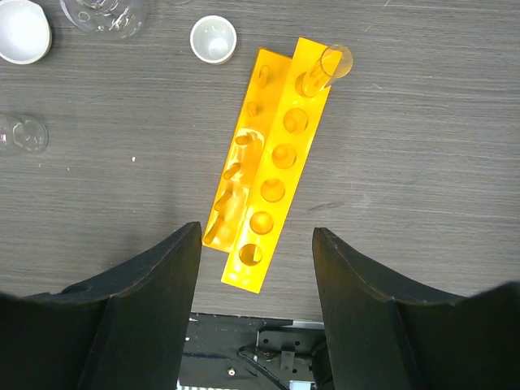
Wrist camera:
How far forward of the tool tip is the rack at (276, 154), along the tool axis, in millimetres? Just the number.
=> 122
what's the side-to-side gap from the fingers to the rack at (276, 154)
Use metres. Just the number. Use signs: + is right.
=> 0.016
